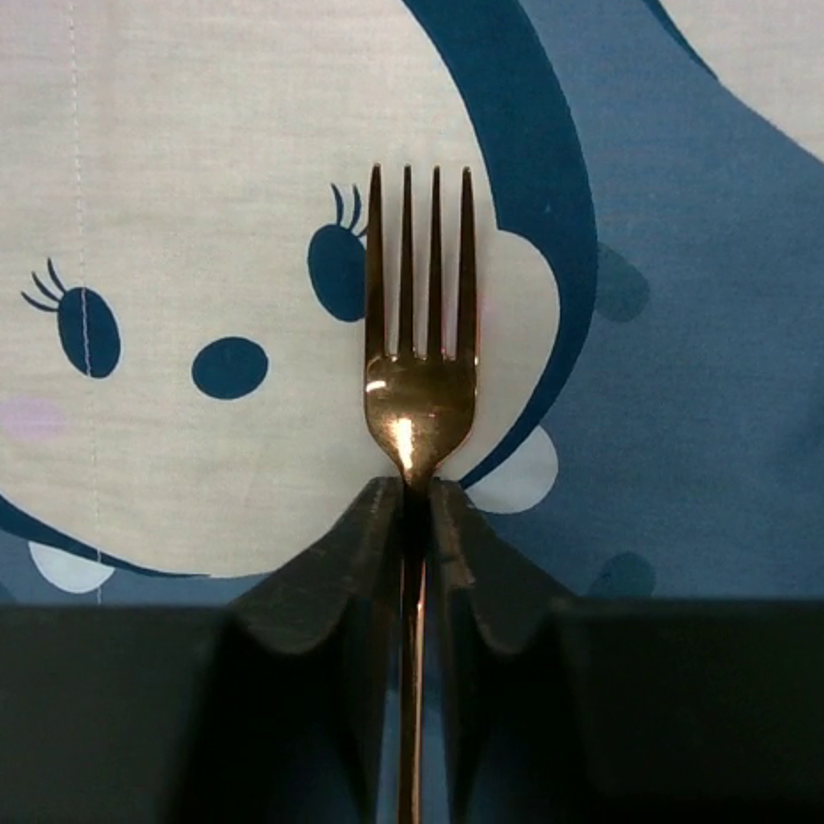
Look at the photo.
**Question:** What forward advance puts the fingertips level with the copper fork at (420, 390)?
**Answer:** 0.4 inches.

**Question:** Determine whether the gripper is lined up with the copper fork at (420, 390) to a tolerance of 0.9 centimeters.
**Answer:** No.

